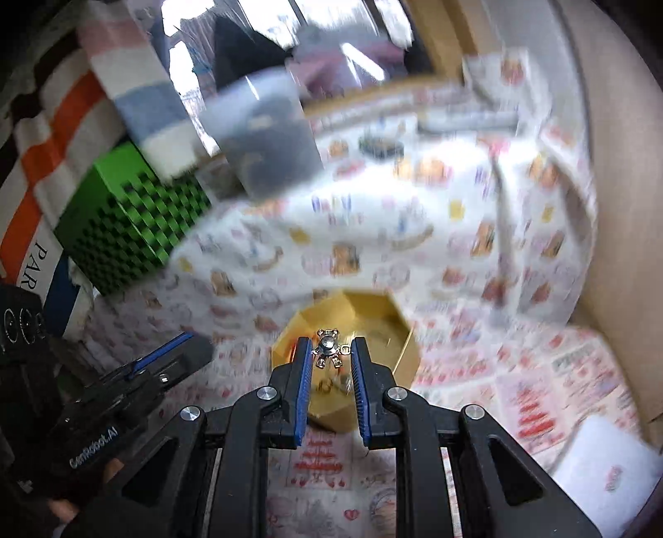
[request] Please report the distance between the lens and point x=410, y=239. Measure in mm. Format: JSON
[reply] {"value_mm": 199}
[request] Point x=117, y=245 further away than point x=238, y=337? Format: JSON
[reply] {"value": false}
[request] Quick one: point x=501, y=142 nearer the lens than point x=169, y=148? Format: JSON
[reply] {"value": true}
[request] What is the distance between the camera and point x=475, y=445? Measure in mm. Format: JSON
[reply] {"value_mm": 50}
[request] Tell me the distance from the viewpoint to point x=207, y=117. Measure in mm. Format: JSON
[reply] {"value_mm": 158}
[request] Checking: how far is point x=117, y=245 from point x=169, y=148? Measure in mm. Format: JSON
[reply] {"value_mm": 114}
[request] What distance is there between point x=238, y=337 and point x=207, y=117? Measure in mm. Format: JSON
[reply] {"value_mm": 253}
